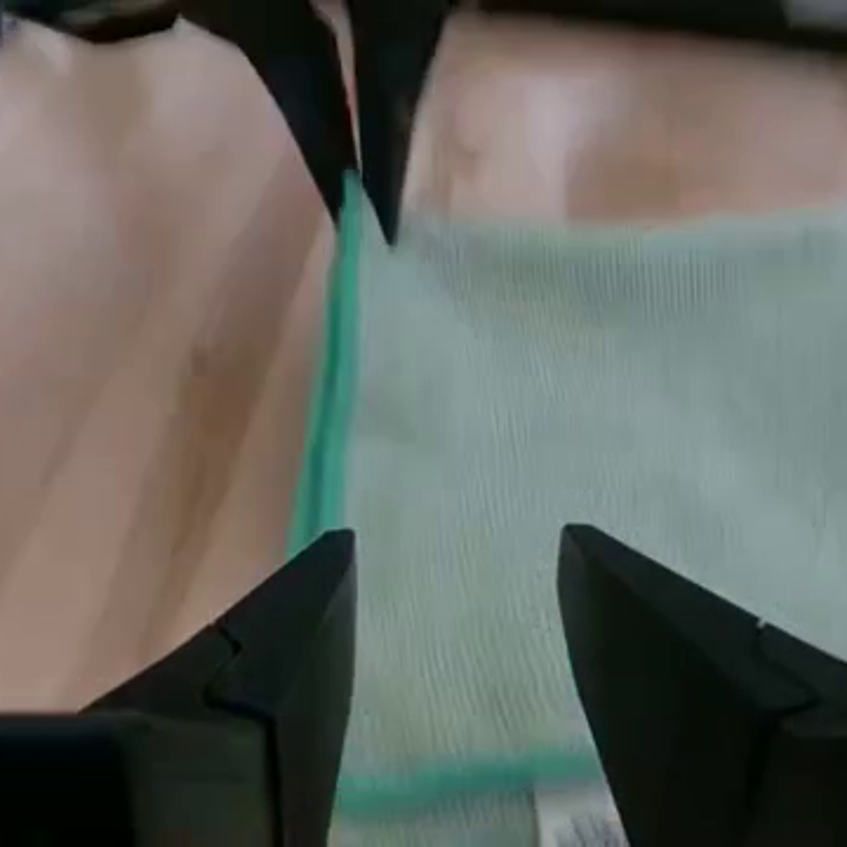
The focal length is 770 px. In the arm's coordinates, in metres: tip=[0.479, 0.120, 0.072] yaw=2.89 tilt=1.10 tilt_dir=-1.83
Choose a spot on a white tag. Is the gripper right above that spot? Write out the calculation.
White tag: pixel (575, 810)
Going straight down, the gripper lands at: (422, 747)
Offset right in the image ~ 0.032 m
Offset up in the image ~ -0.012 m
Image right, in the arm's axes = (cos(yaw), sin(yaw)) = (cos(2.89), sin(2.89)) = (-0.969, 0.249)
Image up, in the arm's axes = (-sin(yaw), cos(yaw)) = (-0.249, -0.969)
Move = offset right * image right + offset up * image up = 0.032 * (-0.969, 0.249) + (-0.012) * (-0.249, -0.969) = (-0.028, 0.020) m
Goal = tip + move = (0.479, 0.120) + (-0.028, 0.020) = (0.451, 0.140) m
Distance to move = sqrt((-0.028)**2 + 0.020**2) = 0.034 m
Lined up (within 0.02 m)? 0.034 >= 0.02, so no
